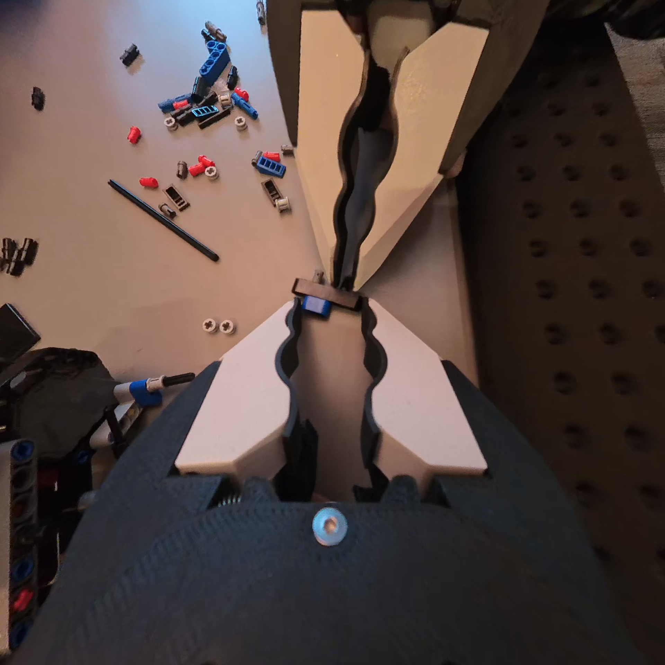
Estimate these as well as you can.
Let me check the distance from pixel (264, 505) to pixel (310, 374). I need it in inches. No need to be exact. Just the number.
4
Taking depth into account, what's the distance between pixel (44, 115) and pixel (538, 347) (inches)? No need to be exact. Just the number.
14
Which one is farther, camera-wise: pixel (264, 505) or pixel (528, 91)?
pixel (528, 91)
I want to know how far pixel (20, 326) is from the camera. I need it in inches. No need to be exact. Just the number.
6
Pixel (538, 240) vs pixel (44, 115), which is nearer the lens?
pixel (538, 240)
